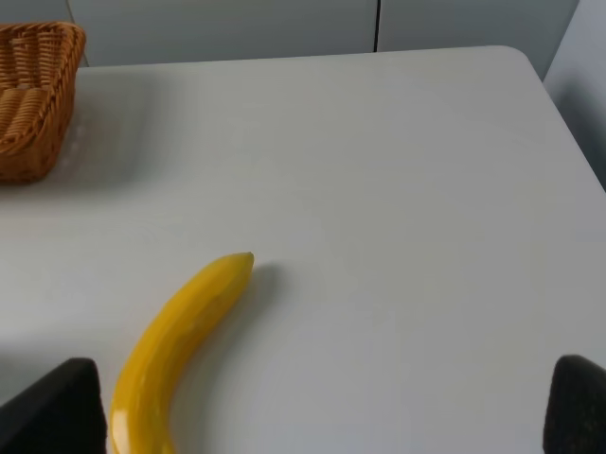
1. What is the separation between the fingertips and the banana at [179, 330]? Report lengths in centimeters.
about 28.5 cm
